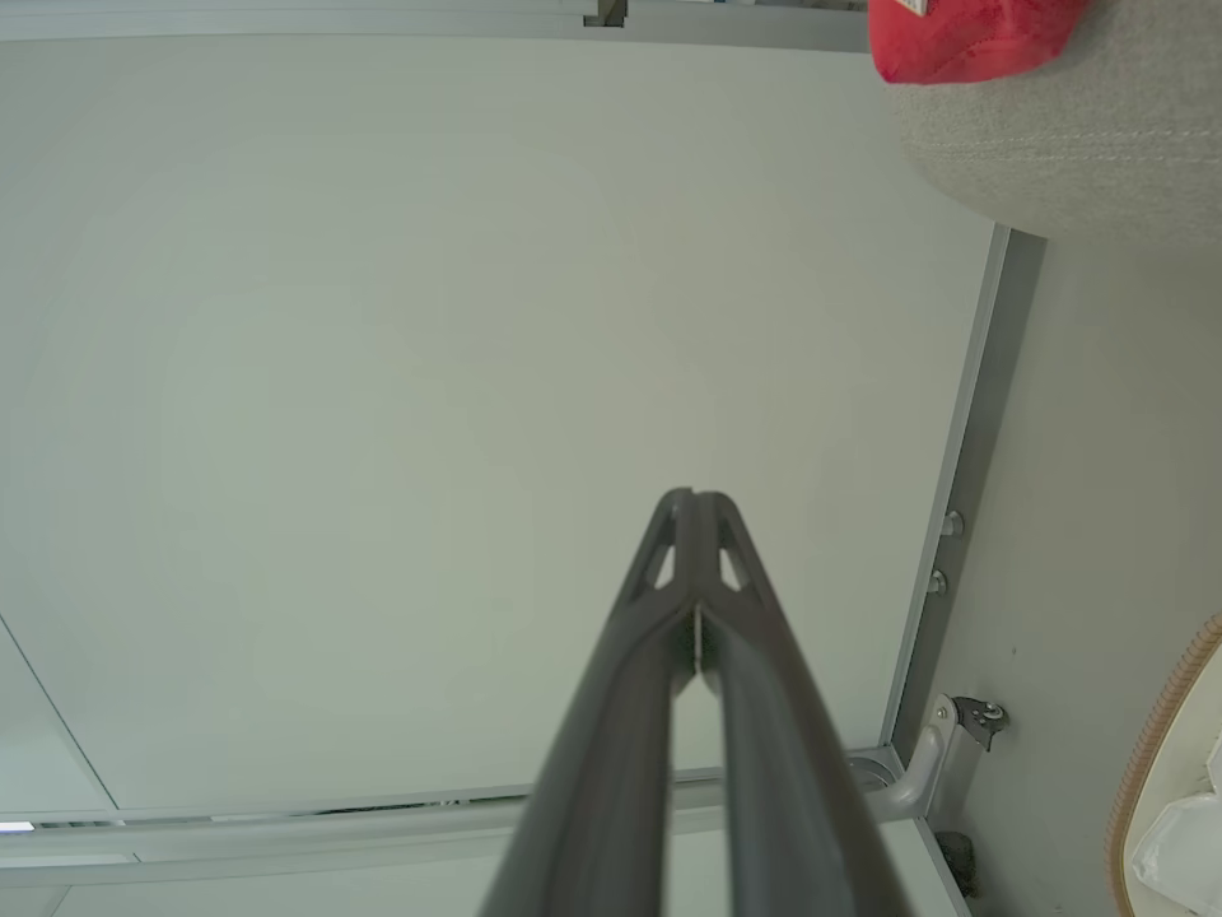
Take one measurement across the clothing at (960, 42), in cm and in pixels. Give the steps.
True size ≈ 6.2 cm
Endpoints: (871, 42), (1066, 42)
Size in pixels = 1066 - 871 = 195 px
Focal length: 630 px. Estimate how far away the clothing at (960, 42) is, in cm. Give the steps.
Depth = focal length * true size / size in pixels = 630 * 6.2 / 195 = 20.0 cm
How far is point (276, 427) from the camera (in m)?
0.679
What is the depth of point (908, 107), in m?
0.338
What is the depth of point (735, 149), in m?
0.601
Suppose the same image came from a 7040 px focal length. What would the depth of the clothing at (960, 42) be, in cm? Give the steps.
Depth = focal length * true size / size in pixels = 7040 * 6.2 / 195 = 223.8 cm
